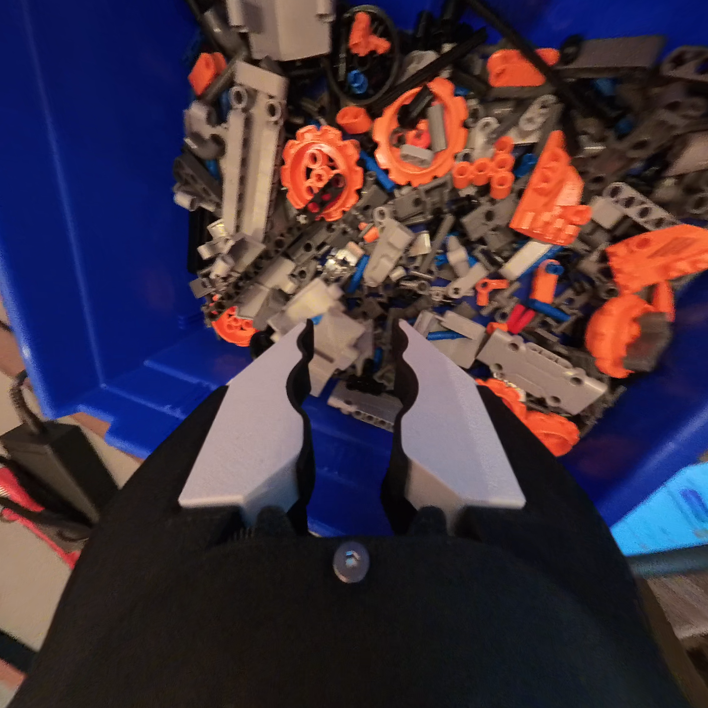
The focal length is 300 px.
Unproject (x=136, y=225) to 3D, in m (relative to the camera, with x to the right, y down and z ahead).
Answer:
(-0.110, -0.066, 0.152)

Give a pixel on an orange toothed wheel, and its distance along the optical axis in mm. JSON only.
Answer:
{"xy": [321, 171], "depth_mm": 142}

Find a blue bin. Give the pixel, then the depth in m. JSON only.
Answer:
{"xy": [94, 191], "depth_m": 0.130}

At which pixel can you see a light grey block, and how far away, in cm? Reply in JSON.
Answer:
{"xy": [337, 345], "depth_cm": 17.5}

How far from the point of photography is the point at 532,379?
16.1cm

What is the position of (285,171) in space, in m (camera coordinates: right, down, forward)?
(-0.033, -0.090, 0.147)

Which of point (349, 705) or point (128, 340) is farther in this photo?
point (128, 340)

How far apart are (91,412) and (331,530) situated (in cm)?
13.7

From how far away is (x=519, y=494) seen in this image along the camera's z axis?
63 millimetres

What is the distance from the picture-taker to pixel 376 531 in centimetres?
13.4

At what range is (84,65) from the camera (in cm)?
11.2

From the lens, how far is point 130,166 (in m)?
0.139

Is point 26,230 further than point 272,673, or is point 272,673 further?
point 26,230

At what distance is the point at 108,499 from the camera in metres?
0.296

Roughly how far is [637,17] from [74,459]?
16.97 inches

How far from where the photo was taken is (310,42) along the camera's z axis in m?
0.121

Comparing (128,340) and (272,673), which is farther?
(128,340)

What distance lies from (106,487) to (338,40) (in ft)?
1.284

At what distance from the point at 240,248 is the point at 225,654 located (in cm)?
15.7

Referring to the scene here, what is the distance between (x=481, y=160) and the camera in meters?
0.128
